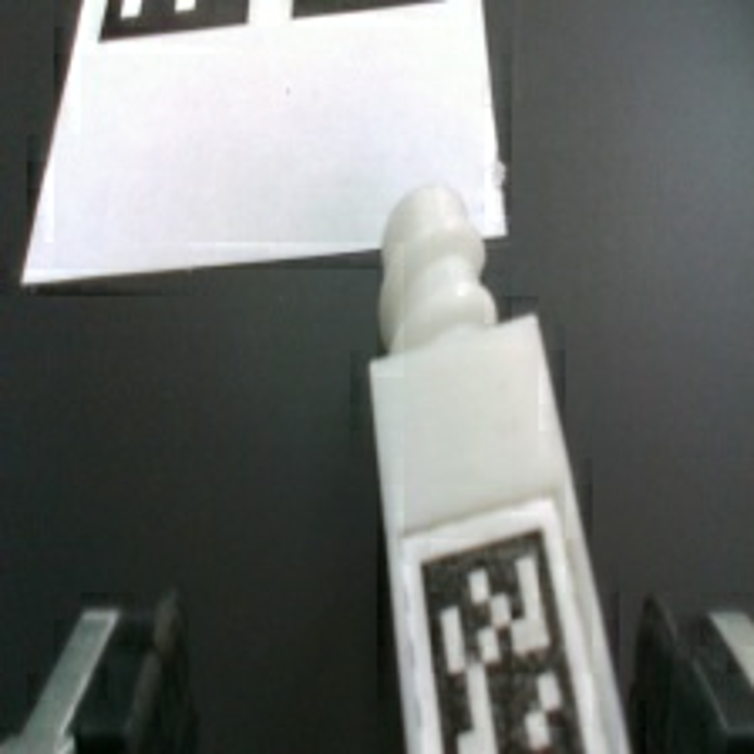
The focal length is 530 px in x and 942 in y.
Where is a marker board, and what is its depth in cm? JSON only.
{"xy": [270, 143], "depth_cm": 15.5}
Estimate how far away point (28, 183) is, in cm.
15.7
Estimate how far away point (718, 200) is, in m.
0.138
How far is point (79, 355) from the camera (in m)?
0.139
